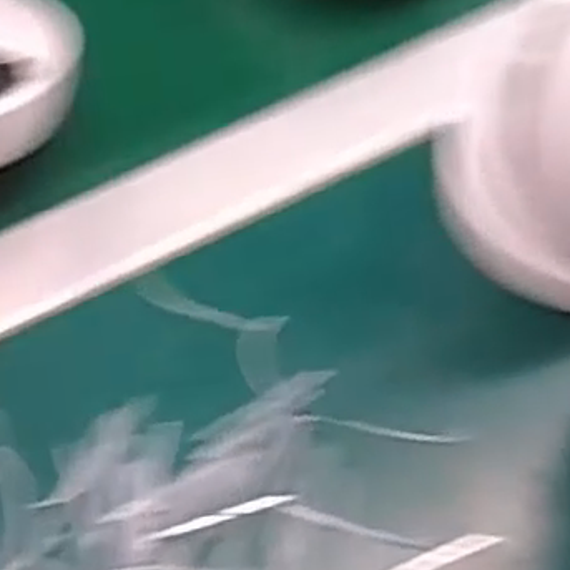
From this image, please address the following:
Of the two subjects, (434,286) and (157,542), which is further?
(434,286)

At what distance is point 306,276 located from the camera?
1.467 ft

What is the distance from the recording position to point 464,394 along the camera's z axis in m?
0.433

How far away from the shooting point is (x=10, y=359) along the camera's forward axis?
406mm

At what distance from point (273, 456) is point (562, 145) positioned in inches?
6.01

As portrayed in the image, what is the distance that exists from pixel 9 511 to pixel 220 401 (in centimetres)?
8.6

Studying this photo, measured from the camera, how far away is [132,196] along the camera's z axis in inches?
17.44

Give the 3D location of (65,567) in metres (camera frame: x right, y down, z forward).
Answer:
(-0.072, 0.093, 0.363)

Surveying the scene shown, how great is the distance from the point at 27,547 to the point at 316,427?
11.1cm

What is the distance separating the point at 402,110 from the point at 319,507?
6.31 inches

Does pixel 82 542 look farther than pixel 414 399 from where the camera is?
No

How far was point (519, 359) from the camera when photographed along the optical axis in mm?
436

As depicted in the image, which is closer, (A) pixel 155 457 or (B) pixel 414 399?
(A) pixel 155 457

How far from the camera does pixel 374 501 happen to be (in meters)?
0.399

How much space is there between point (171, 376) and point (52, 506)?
0.068 meters

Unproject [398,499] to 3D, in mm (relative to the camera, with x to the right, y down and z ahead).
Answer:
(40, 76, 401)

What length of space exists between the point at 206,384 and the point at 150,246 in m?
0.060

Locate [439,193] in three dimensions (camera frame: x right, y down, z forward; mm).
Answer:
(60, -35, 457)

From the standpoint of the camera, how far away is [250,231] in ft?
1.465

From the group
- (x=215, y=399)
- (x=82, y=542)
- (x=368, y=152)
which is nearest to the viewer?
(x=82, y=542)

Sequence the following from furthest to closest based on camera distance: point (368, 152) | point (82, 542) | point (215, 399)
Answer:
point (368, 152), point (215, 399), point (82, 542)

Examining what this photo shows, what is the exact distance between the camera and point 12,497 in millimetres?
375

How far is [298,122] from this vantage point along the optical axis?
0.456 metres
